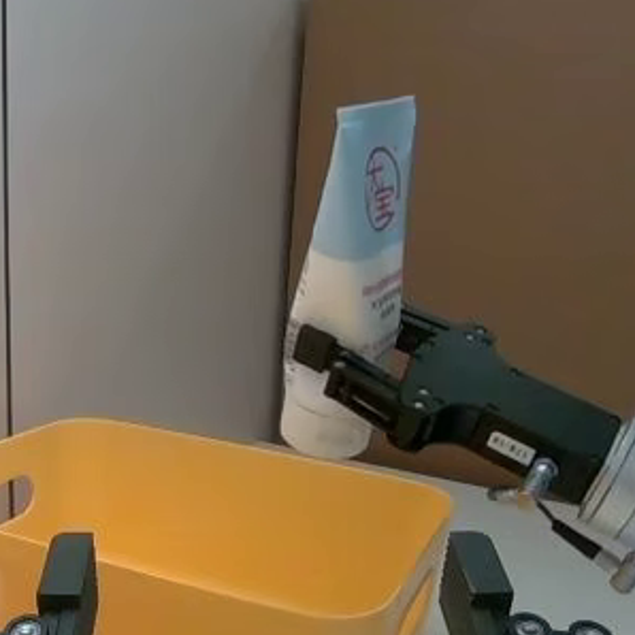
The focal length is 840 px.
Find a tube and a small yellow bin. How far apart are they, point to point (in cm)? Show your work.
Tube: pixel (346, 297), depth ≈ 39.1 cm
Small yellow bin: pixel (267, 578), depth ≈ 60.9 cm
Difference in the image plane ≈ 17.9 cm
Depth difference = 60.9 - 39.1 = 21.8 cm
Straight-line distance = √(difference in the image plane² + depth difference²) = √(17.9² + 21.8²) = 28.2 cm
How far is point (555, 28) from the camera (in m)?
0.755
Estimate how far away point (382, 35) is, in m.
0.836
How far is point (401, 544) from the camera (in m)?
0.552
